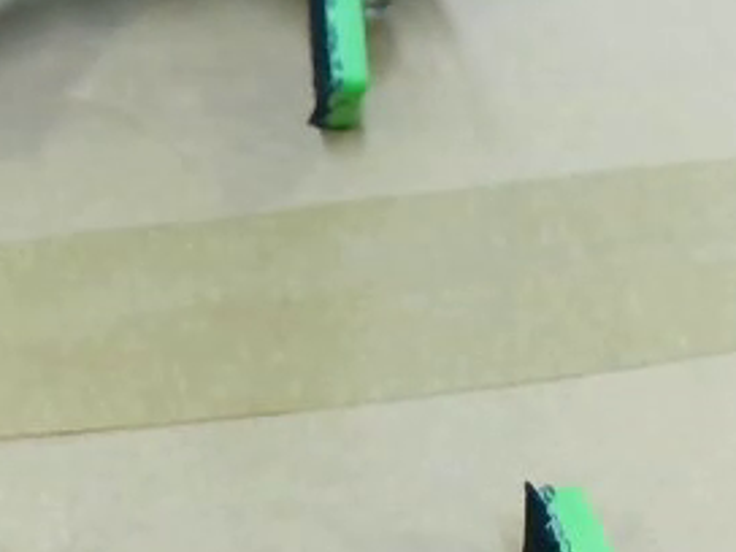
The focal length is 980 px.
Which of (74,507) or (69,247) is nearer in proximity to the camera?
(74,507)

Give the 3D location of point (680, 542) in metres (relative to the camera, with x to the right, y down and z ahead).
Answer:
(0.056, 0.045, 0.163)

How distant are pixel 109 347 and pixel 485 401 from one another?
72mm

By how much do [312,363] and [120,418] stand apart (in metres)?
0.037

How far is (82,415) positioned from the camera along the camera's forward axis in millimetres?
175

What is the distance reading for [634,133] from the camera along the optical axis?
226mm

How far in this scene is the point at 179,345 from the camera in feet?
0.612

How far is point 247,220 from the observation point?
8.12 inches

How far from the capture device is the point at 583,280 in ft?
0.653

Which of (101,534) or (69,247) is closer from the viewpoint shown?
(101,534)

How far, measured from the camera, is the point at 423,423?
0.581ft

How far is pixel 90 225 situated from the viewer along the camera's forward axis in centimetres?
20.4

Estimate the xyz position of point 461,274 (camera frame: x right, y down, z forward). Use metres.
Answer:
(0.019, 0.000, 0.199)

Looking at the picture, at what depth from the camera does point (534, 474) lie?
0.562 feet

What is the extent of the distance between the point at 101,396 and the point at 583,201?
0.109 meters

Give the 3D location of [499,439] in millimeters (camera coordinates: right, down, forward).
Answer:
(24, 29, 176)

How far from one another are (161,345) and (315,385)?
3.1cm

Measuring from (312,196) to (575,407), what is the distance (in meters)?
0.072

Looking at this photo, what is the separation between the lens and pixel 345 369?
0.604 feet

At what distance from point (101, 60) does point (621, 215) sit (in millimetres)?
131

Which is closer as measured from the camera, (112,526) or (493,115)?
(112,526)
